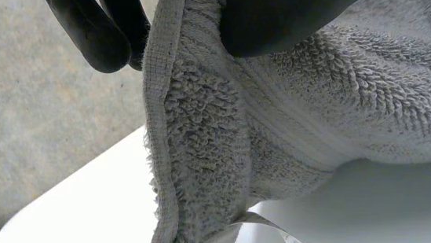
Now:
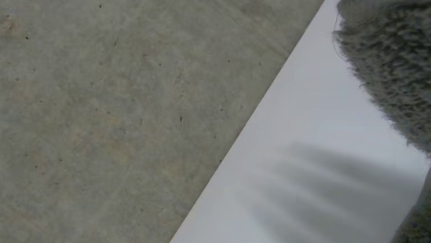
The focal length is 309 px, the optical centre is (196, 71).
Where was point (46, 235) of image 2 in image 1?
out of view
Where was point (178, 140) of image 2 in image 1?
[113, 100]
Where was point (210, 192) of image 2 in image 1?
[121, 145]
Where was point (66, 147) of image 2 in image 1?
[26, 73]
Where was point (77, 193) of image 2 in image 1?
[22, 110]
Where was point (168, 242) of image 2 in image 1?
[77, 169]
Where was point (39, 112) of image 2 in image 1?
[14, 39]
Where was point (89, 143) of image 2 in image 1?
[44, 77]
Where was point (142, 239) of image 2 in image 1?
[58, 160]
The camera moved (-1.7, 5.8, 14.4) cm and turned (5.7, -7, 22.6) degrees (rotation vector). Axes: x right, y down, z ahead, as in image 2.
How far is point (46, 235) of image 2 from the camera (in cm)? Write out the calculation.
Same point in image 1: out of view, so can't triangulate
Estimated depth ≈ 46.3 cm
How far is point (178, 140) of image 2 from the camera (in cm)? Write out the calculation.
Same point in image 1: (113, 100)
Lens distortion: small
Without the rotation = (113, 100) rotated by (-5.7, 7, -22.6) degrees = (174, 152)
Parallax in y = 152 - 140 = 12 px
Pixels from centre = 152 - 71 = 81 px
Depth = (focal length × move down - pixels from centre × move ahead) / parallax = (309 × 5.8 - 81 × 14.4) / 12 = (1792.2 - 1166.4) / 12 = 625.8 / 12 = 52.1 cm
